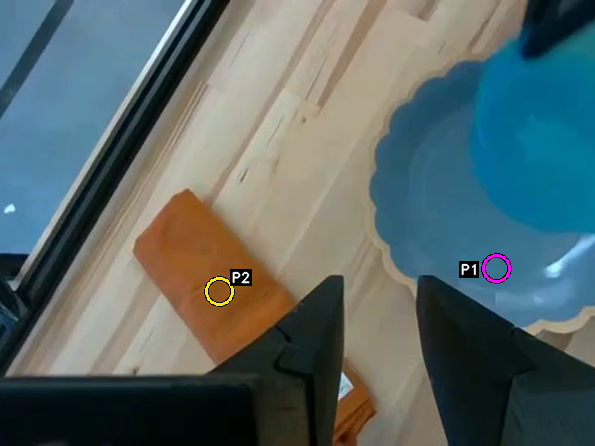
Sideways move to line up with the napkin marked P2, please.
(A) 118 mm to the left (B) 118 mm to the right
A
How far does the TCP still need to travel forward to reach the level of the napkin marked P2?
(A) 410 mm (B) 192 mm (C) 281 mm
B
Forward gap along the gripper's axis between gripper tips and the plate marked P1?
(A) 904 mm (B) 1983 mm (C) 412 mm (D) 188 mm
D
